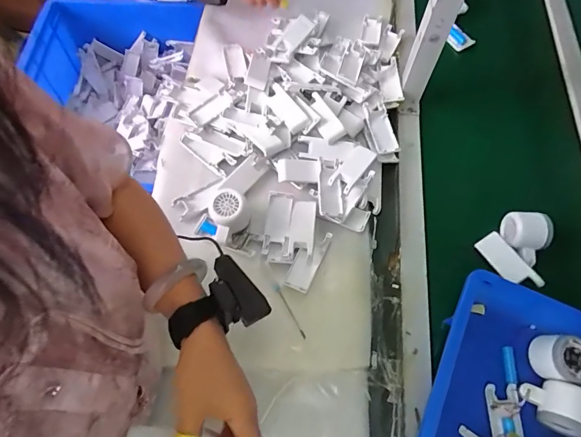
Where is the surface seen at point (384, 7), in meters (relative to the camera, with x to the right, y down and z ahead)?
(0.209, -0.469, 0.890)

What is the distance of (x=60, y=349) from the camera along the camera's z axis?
0.27 meters

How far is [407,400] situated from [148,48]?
956 millimetres

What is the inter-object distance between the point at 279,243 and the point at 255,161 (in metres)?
0.15

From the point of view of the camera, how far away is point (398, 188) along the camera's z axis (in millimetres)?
674

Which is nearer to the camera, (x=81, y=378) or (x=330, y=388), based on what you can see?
(x=81, y=378)

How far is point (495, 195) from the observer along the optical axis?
704 mm

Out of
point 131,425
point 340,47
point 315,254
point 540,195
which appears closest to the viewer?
point 131,425

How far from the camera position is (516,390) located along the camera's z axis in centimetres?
52.8

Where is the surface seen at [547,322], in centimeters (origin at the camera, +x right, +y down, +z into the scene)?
(35.8, 14.5, 55.8)

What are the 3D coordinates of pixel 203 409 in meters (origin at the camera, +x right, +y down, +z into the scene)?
(-0.077, 0.170, 0.356)

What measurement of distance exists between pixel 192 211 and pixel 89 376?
364 millimetres

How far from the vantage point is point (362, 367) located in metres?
0.55

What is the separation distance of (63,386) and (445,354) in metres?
0.48

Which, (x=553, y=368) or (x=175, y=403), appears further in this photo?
(x=553, y=368)

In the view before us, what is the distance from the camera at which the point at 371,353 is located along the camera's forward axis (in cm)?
55.8

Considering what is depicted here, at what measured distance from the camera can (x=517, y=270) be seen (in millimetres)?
601

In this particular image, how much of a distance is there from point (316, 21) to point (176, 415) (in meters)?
0.75

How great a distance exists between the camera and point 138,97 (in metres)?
0.96

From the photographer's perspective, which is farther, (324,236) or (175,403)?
(324,236)

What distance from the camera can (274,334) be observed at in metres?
0.56

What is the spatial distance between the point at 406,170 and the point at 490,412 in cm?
37.9

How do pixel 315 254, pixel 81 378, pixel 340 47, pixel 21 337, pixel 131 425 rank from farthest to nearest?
pixel 340 47
pixel 315 254
pixel 131 425
pixel 81 378
pixel 21 337
